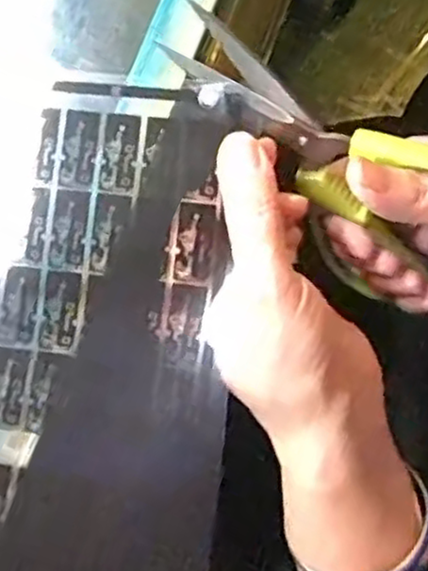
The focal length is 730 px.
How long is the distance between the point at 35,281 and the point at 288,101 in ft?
0.398

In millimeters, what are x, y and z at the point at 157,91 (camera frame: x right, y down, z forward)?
(-22, -76, 281)

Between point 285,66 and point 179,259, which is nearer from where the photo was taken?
point 179,259

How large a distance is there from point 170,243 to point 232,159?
4.1cm

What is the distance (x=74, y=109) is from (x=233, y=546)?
183mm

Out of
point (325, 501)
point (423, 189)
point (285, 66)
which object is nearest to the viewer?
point (423, 189)

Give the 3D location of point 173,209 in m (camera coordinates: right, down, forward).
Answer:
(-0.015, -0.030, 0.286)

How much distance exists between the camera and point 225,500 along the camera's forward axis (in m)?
0.308

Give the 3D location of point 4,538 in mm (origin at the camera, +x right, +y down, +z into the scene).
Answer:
(-77, 92, 295)

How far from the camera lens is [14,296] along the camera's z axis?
29.8 cm

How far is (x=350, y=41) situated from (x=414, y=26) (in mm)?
108

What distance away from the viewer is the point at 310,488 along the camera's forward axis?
11.14 inches

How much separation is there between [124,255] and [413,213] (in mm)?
111

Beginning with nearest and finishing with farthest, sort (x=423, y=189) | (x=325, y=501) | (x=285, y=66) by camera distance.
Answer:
(x=423, y=189) → (x=325, y=501) → (x=285, y=66)

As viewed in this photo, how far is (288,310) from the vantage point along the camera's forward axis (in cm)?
25.9

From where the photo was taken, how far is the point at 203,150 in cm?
28.2

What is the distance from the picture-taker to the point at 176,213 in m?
0.285

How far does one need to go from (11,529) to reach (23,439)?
0.104 ft

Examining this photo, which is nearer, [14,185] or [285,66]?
[14,185]

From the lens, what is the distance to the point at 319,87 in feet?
3.484

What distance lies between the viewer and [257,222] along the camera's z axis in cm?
26.3

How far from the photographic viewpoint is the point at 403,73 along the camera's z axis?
1.096m

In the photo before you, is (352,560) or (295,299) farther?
(352,560)
